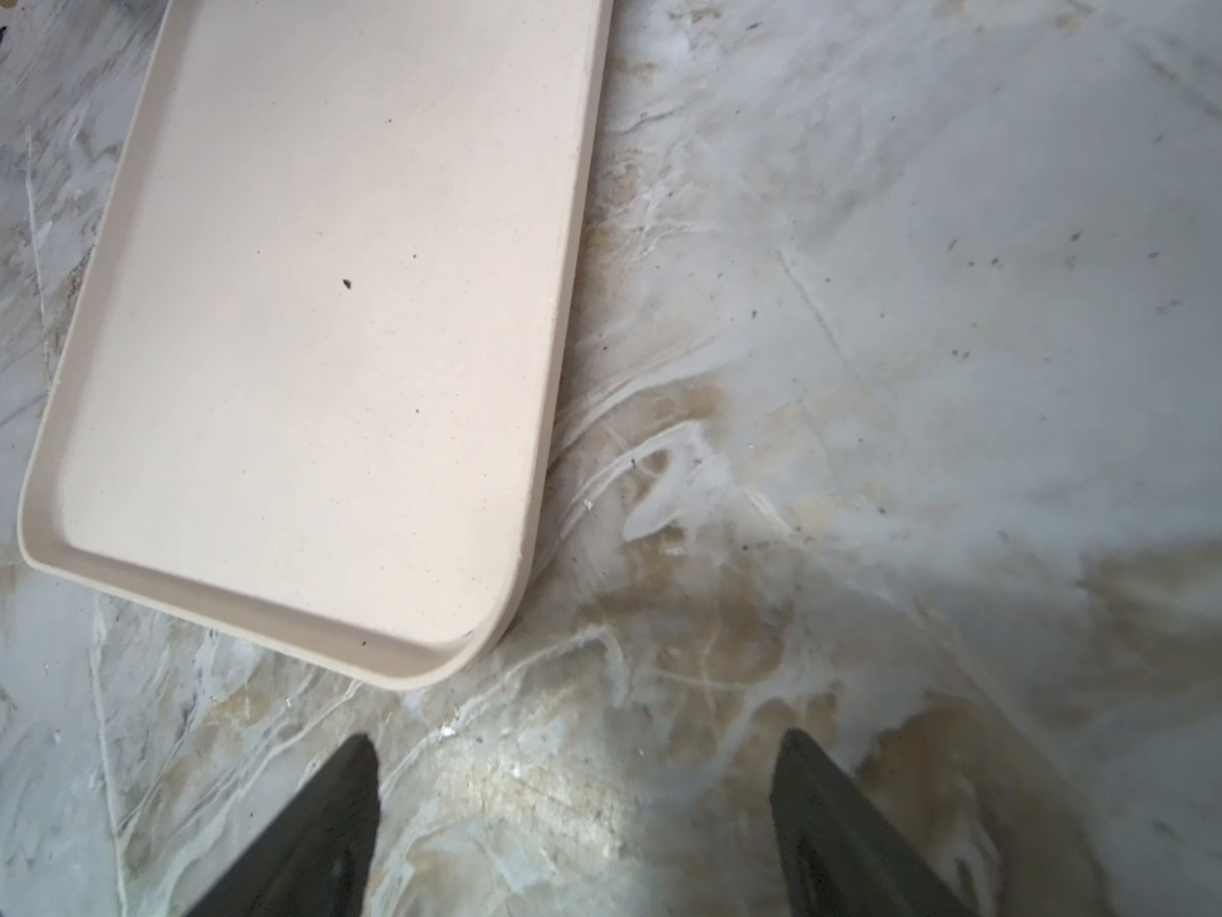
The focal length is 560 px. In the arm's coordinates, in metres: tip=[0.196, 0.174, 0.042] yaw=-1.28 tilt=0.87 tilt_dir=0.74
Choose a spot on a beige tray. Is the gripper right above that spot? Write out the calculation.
Beige tray: at (285, 475)
Going straight down, the gripper lands at: (647, 734)
Gap right in the picture ≈ -0.127 m
Gap up in the picture ≈ 0.066 m
Picture right, in the arm's axes = (cos(yaw), sin(yaw)) = (cos(-1.28), sin(-1.28)) = (0.287, -0.958)
Picture up, in the arm's axes = (-sin(yaw), cos(yaw)) = (0.958, 0.287)
Move = gap right × picture right + gap up × picture up = -0.127 × (0.287, -0.958) + 0.066 × (0.958, 0.287) = (0.027, 0.141) m
New position = tip + move = (0.196, 0.174) + (0.027, 0.141) = (0.223, 0.315) m
Length of the move = √(0.027² + 0.141²) = 0.144 m
Lined up (within 0.02 m)? 0.144 ≥ 0.02, so no
